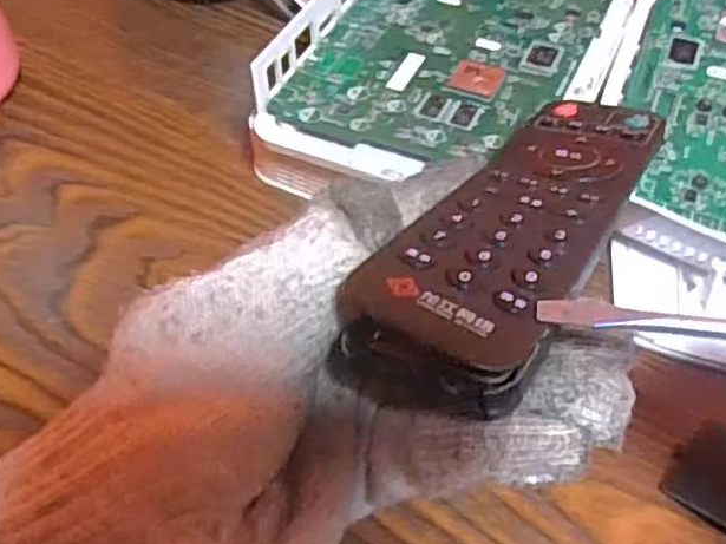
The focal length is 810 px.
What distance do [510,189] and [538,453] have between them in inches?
3.23

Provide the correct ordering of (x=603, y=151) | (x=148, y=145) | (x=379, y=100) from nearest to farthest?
(x=603, y=151), (x=379, y=100), (x=148, y=145)

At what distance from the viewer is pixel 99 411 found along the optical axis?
0.19m

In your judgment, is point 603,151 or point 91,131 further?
point 91,131

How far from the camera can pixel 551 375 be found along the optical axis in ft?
0.63

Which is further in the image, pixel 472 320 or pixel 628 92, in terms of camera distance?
pixel 628 92

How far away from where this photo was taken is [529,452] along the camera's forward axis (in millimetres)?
183

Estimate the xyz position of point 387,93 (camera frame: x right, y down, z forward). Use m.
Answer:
(0.010, -0.071, 0.320)

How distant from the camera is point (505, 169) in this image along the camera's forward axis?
246 mm

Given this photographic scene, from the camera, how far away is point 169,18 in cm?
41.3

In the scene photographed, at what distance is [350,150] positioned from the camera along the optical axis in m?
0.31

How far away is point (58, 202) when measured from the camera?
1.111ft

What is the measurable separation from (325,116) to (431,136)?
0.04 metres

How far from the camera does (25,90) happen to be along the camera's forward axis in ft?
1.23

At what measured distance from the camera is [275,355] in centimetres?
18.5

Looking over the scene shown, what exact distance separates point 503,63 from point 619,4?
0.07 m

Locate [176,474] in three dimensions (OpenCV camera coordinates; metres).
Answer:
(-0.040, 0.043, 0.179)

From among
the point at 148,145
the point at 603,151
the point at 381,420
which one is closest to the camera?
the point at 381,420

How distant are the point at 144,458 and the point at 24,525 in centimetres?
2.9

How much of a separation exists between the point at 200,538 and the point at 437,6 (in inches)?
10.05

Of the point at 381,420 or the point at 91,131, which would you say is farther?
the point at 91,131

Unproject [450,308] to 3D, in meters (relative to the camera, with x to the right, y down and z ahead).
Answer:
(0.020, 0.008, 0.182)
